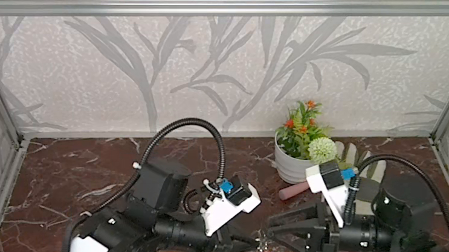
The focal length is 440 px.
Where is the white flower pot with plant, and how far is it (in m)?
(301, 143), 1.030 m
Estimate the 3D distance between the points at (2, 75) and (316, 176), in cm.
87.5
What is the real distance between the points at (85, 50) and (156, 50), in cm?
17.1
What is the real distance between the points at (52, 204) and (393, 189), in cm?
81.1
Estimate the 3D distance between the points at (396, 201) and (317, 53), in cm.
61.2
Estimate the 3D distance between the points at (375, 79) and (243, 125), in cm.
36.8
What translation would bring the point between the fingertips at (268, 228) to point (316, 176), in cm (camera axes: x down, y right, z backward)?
-8.1, 5.8, 6.7
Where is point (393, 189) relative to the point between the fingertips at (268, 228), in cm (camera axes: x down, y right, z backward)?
-6.4, 15.5, 9.0
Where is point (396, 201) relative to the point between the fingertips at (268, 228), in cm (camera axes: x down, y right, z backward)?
-4.7, 15.5, 10.3
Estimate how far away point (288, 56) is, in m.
1.103
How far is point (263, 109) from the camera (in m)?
1.229
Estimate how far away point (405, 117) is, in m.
1.252
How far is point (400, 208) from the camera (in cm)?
58.9
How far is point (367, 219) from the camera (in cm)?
66.5
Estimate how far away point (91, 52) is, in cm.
108.1
